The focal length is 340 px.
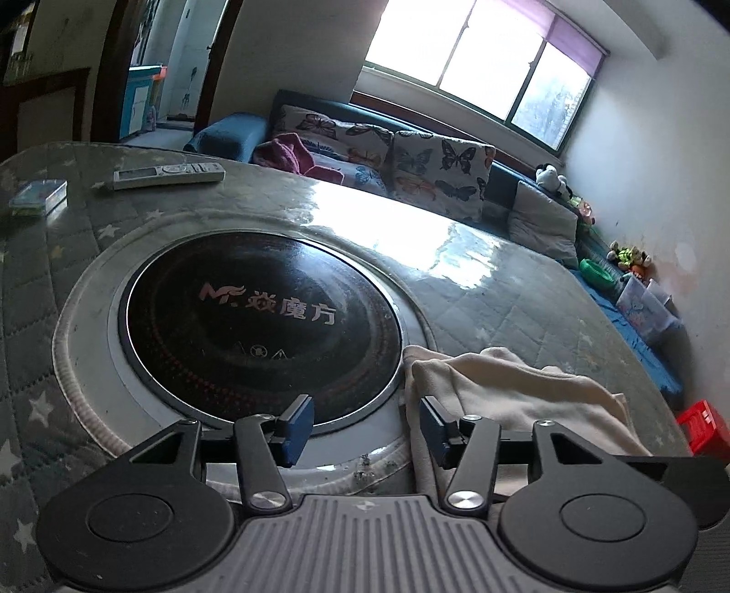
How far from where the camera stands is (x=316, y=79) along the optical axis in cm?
151.5

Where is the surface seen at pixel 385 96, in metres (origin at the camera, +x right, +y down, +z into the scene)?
(0.149, -1.650, 2.114)

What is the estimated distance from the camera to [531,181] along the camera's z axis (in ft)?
6.564

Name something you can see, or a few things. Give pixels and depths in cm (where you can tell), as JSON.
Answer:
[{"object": "small box", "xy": [39, 196]}, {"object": "remote", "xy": [169, 176], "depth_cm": 35.1}, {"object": "red crate", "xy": [703, 424]}, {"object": "cream garment", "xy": [516, 392], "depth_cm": 24.4}, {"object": "round black hob", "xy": [256, 324], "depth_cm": 24.4}]

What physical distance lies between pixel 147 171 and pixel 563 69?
3.294 metres

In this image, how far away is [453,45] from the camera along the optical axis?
6.329ft

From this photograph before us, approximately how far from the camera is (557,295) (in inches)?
20.30

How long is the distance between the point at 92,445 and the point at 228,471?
0.260ft

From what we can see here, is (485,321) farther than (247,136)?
No

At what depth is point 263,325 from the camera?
24.6 cm

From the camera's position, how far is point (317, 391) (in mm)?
218

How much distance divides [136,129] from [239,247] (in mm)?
3257

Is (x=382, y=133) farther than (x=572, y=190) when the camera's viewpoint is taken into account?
No

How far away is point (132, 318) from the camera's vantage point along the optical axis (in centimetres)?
19.9

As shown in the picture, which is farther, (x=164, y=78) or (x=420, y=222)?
(x=164, y=78)

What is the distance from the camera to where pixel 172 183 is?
1.180 feet

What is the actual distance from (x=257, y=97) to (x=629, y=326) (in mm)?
2519

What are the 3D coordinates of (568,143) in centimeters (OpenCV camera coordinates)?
(188.5, -163.4, 241.5)
